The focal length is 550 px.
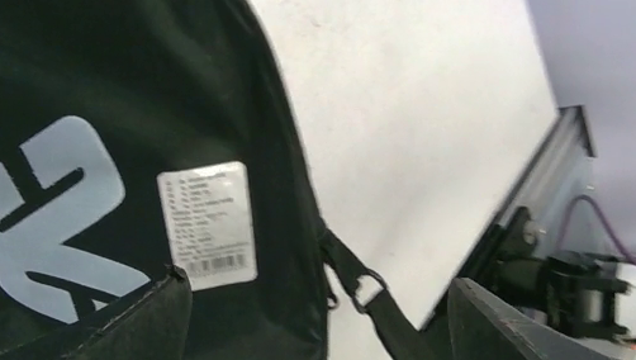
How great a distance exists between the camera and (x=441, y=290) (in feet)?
1.932

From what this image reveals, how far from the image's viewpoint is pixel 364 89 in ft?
1.621

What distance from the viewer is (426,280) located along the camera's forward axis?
569 millimetres

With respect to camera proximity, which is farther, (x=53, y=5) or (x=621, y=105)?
(x=621, y=105)

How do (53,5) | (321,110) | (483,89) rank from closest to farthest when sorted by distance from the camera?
(53,5)
(321,110)
(483,89)

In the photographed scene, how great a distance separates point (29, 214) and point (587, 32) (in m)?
0.704

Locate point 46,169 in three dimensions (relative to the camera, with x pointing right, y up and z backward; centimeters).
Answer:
(-12.3, 0.5, -25.2)

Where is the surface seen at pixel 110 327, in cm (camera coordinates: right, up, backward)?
(-3.9, -2.8, -10.3)

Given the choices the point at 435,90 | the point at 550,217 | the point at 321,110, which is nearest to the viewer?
the point at 321,110

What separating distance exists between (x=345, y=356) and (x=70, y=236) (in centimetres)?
30.1

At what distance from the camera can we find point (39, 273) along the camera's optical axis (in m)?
0.260

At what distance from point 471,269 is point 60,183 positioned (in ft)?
1.591

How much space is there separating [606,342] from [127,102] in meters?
0.551

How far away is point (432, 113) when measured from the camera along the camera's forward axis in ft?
1.847

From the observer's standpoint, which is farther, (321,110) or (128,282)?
(321,110)

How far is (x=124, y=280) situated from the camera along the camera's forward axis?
0.871ft

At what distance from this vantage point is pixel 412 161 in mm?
545

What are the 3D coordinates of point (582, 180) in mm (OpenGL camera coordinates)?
(402, -1, -823)

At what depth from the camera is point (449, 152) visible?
0.587 meters

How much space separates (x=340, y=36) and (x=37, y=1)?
0.904 feet

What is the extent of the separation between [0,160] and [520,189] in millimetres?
603

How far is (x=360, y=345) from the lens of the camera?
0.501 metres

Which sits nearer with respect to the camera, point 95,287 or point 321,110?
point 95,287
